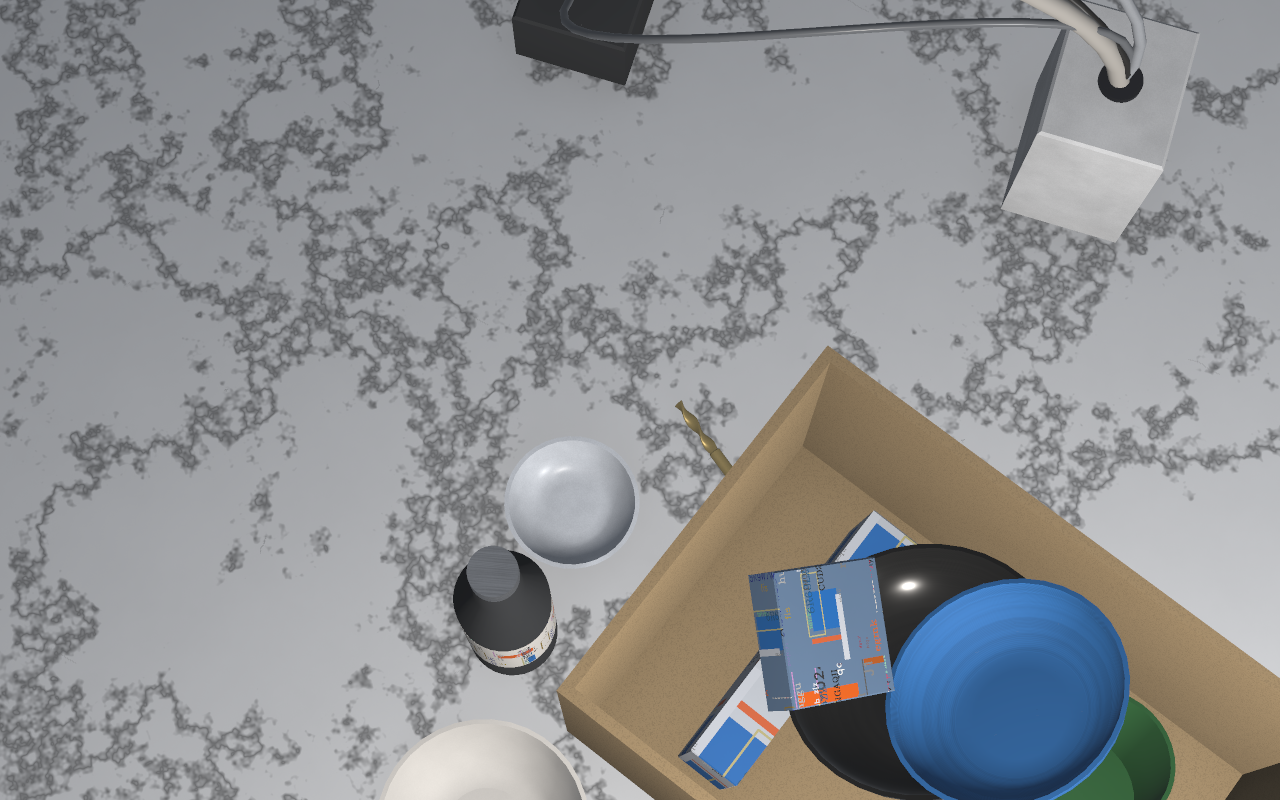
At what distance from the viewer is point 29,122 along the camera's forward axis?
1.579 meters

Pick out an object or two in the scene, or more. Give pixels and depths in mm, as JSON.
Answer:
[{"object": "bottle", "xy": [506, 610], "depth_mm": 1310}]

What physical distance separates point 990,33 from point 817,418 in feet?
1.157

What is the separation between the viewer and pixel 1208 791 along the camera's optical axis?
1461 mm

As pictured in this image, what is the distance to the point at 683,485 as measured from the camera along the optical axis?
59.64 inches

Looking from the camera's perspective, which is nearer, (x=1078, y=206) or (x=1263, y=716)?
(x=1263, y=716)

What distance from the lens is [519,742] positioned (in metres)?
1.441

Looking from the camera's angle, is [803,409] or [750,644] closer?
[803,409]

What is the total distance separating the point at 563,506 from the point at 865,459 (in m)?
0.214

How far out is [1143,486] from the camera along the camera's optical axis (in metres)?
1.516

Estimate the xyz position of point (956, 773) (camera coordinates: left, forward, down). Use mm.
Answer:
(-185, 1291, 219)

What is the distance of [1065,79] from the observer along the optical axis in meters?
1.431

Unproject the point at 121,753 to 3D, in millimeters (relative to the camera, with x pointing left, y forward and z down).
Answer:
(345, 1468, 235)

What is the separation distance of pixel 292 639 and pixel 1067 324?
579 millimetres

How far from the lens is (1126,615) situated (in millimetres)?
1336

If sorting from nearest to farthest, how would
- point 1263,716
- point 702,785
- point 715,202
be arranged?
point 1263,716 < point 702,785 < point 715,202

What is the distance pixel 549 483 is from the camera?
1511mm

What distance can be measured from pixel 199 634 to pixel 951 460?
1.734 feet
